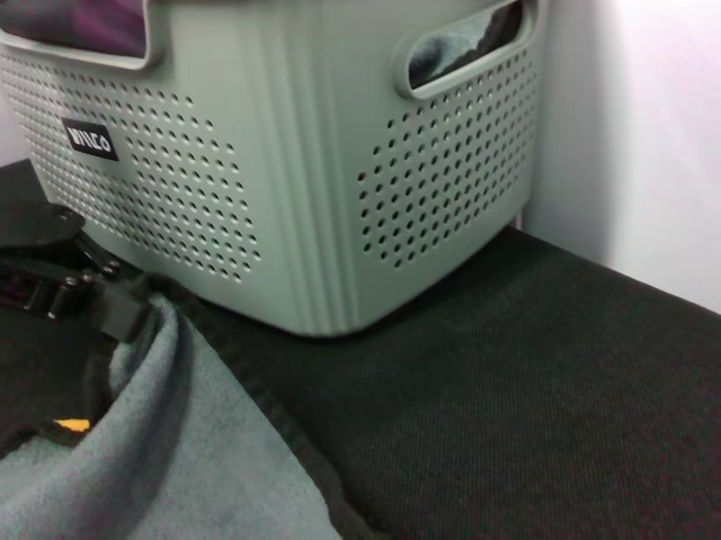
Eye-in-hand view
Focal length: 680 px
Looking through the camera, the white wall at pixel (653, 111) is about 41.1 cm away.
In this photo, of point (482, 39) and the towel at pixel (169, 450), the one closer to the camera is the towel at pixel (169, 450).
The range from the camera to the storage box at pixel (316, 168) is 30.3 cm.
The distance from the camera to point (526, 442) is 30.1 cm.
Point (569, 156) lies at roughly 46.7 cm from the camera.
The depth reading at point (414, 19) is 29.7 cm.
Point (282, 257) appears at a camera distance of 33.9 cm.
